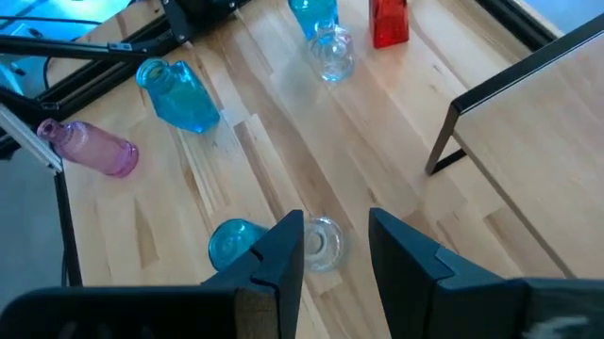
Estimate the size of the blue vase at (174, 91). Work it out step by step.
Physical size: about 12.1 cm
Edge pixels: (154, 58), (200, 132)
Size in the image = sqrt((200 - 154)^2 + (132 - 58)^2) = 87 px
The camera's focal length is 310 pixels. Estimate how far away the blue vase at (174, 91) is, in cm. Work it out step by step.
Depth = focal length * physical size / size in the image = 310 * 12.1 / 87 = 43.1 cm
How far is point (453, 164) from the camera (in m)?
0.383
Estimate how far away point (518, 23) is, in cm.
40.6
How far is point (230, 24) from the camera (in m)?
0.557
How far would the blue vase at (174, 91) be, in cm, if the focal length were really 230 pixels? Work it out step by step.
Depth = focal length * physical size / size in the image = 230 * 12.1 / 87 = 32.0 cm
